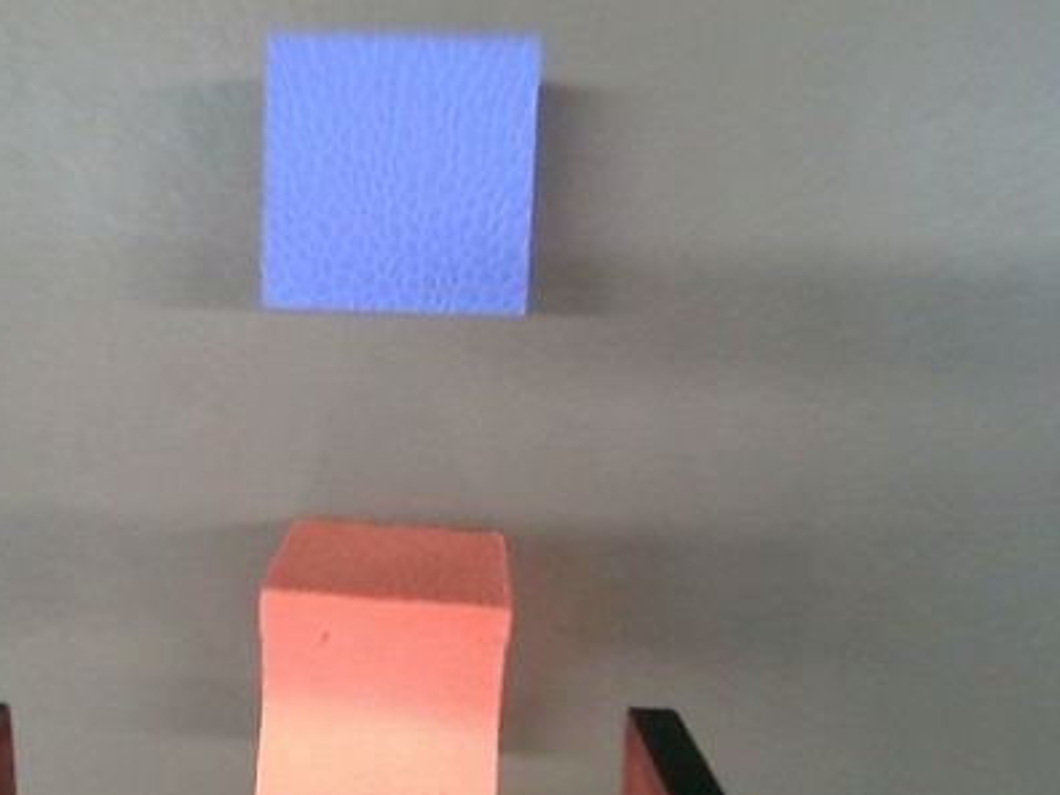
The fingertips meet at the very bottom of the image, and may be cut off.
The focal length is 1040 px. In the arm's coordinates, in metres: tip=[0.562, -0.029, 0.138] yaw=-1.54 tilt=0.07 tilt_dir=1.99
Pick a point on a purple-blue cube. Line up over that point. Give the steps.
Purple-blue cube: at (400, 172)
Going straight down, the gripper lands at: (367, 583)
Error right in the picture ≈ 0.010 m
Error up in the picture ≈ 0.099 m
Picture right, in the arm's axes = (cos(yaw), sin(yaw)) = (cos(-1.54), sin(-1.54)) = (0.031, -1.000)
Picture up, in the arm's axes = (-sin(yaw), cos(yaw)) = (1.000, 0.031)
Move = error right × picture right + error up × picture up = 0.010 × (0.031, -1.000) + 0.099 × (1.000, 0.031) = (0.099, -0.007) m
Target = tip + move = (0.562, -0.029) + (0.099, -0.007) = (0.661, -0.036) m
Distance to move = √(0.099² + (-0.007)²) = 0.099 m
Lined up to begin with (within 0.02 m)? 0.099 ≥ 0.02, so no
